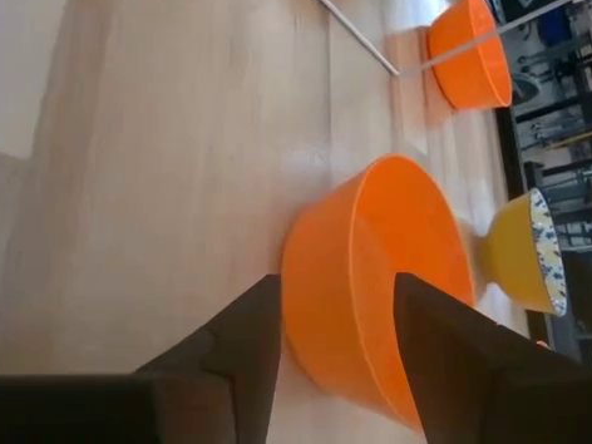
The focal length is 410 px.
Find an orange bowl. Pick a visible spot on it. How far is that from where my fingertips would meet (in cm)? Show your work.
Where the fingertips would meet: at (342, 290), depth ≈ 10.9 cm
Orange bowl: at (379, 231), depth ≈ 23.1 cm
Ahead = object depth − fingertip depth = 23.1 − 10.9 = 12.2 cm
Right of the fingertips ≈ 3.3 cm
Down from the fingertips ≈ -1.3 cm
Total distance = √(ahead² + right² + down²) = √(12.2² + 3.3² + (-1.3)²) = 12.7 cm
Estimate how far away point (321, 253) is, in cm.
15.2
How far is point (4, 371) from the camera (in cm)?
9.7
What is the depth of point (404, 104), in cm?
32.1
